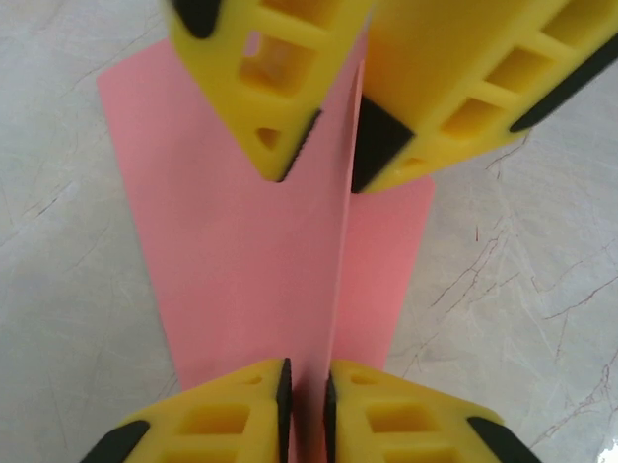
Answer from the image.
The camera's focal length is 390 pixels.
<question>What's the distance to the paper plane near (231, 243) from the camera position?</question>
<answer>Approximately 12.7 centimeters</answer>
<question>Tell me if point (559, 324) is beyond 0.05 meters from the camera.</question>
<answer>Yep</answer>
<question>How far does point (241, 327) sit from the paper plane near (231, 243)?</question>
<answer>Approximately 2.8 centimeters</answer>
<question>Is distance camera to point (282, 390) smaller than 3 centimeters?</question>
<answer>Nope</answer>
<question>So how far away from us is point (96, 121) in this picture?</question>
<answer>Approximately 15.4 centimeters</answer>
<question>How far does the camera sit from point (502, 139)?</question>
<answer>Approximately 8.1 centimeters</answer>
